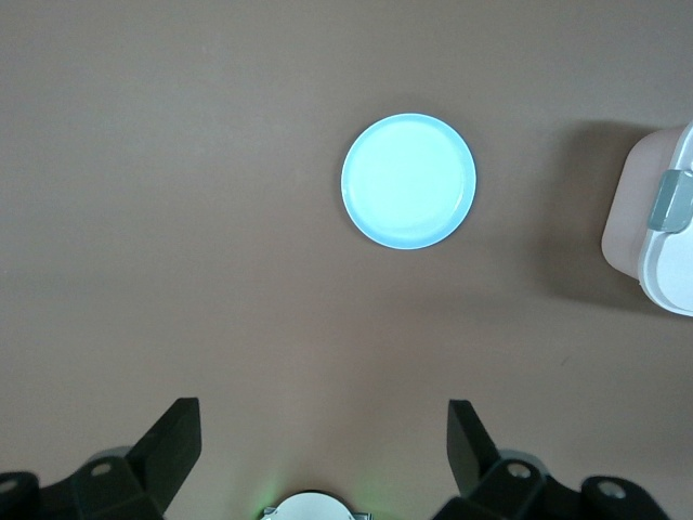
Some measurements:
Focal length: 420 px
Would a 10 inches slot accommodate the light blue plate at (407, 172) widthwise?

Yes

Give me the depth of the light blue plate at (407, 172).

58.7 centimetres

